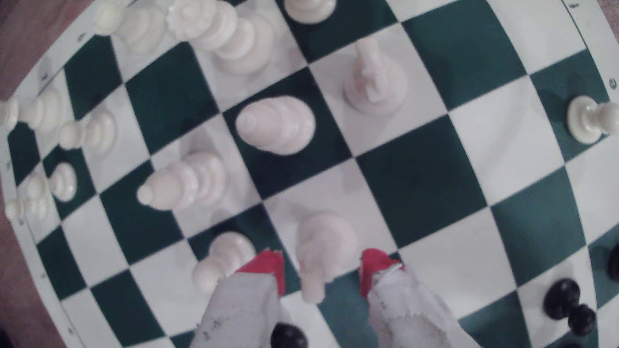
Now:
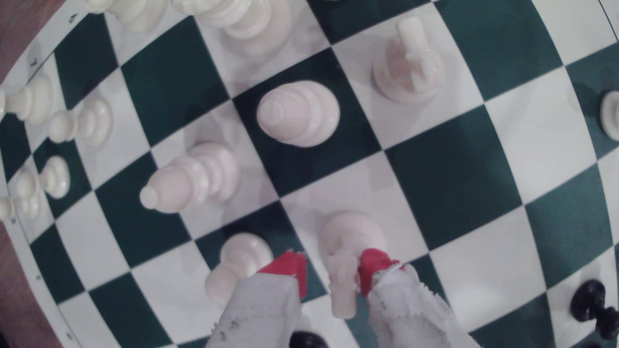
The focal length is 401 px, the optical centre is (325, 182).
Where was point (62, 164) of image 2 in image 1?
[69, 170]
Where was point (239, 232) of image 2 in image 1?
[226, 231]
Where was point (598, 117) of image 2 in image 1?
[565, 122]
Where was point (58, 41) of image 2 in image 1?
[67, 57]
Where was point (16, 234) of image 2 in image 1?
[23, 234]
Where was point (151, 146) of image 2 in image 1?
[151, 154]
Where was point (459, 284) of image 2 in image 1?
[428, 281]
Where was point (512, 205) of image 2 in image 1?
[477, 207]
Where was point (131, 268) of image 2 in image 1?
[129, 265]
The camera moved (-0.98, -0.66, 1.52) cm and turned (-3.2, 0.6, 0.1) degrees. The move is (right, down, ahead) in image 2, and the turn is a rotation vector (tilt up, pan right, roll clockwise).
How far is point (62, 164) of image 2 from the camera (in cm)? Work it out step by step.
Same point in image 1: (69, 170)
Lens distortion: too large to triangulate
Depth by eye ≈ 14.0 cm
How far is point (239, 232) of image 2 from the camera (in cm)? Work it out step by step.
Same point in image 1: (226, 231)
Lens distortion: small
Without the rotation = (226, 231) rotated by (3.2, -0.6, -0.1) degrees = (222, 209)
Disparity in y = 209 - 232 = -23 px
Pixels from centre = 209 - 182 = 27 px
Depth = (focal length * move down - pixels from centre * move ahead) / disparity = (401 * (-0.66) - 27 * 1.52) / (-23) = (-264.66 - 41.04) / (-23) = -305.7 / (-23) = 13.3 cm
